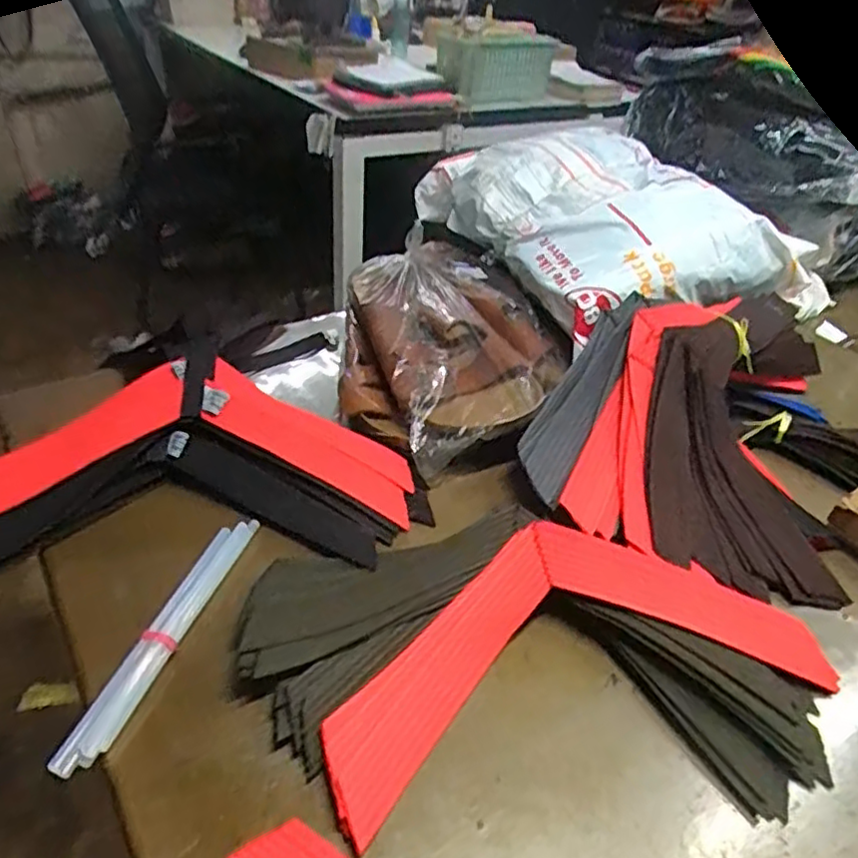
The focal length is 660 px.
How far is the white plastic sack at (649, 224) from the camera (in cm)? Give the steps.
Edge pixels: (415, 190), (831, 303)
Actual span ≈ 44.6 cm
Span in pixels = sqrt((831 - 415)^2 + (303 - 190)^2) = 431 px
Distance = focal length * actual span / span in pixels = 660 * 44.6 / 431 = 68.3 cm
